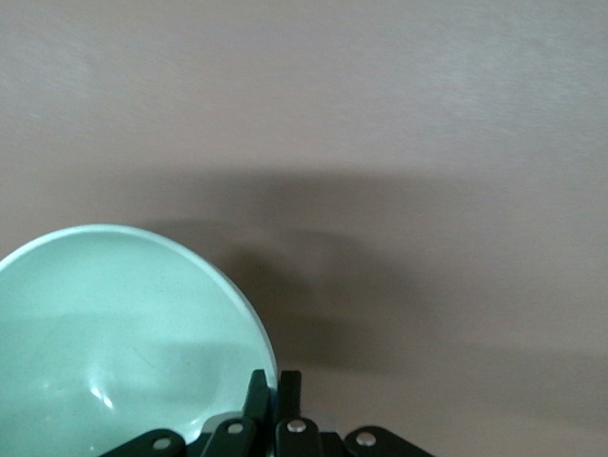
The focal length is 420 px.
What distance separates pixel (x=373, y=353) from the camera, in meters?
0.218 m.

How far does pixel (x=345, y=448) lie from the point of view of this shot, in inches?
4.3 in.

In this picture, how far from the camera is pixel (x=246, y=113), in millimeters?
207 mm.

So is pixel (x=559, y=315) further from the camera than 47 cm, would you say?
No.

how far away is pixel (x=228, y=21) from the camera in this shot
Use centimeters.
20.0 cm.

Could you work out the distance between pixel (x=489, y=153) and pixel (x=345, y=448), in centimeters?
14.1 cm.

